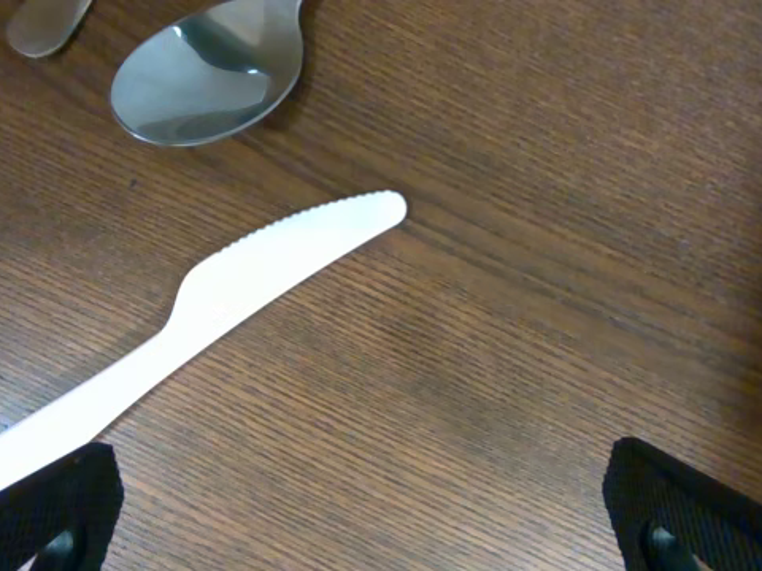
<question>Someone sees this photo reflected in a mirror. Which half, left or right, should they look at to find the metal spoon at pixel <208, 76>?</question>
<answer>right</answer>
<question>Would nudging the camera leftward bring the metal spoon at pixel <208, 76> closer to the middle of the view?</question>
<answer>yes</answer>
